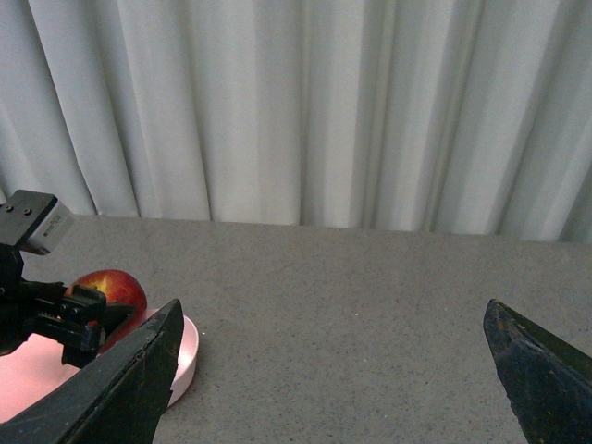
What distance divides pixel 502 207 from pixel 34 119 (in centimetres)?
85.1

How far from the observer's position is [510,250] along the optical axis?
0.64m

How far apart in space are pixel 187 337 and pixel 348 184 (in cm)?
39.0

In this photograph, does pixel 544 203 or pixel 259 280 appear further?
pixel 544 203

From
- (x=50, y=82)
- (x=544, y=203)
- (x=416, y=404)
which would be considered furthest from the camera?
(x=544, y=203)

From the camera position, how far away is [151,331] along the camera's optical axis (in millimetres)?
83

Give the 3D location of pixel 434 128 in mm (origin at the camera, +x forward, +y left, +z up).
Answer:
(610, -229, 164)

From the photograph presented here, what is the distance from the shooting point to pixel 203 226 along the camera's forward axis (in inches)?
27.76

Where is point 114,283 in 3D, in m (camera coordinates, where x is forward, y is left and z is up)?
(0.363, 0.181, -0.056)

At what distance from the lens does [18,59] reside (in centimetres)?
57.0

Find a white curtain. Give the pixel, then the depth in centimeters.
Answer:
(305, 102), 62.6 centimeters

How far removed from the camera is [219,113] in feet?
2.02

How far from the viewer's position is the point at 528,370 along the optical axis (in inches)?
3.27

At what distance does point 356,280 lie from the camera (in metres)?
0.57

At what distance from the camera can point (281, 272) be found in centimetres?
58.5

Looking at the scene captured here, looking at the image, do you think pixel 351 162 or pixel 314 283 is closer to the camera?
pixel 314 283

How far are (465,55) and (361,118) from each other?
0.19 meters

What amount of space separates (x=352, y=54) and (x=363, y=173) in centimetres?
20.5

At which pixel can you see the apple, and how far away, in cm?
[113,287], 35.8 cm
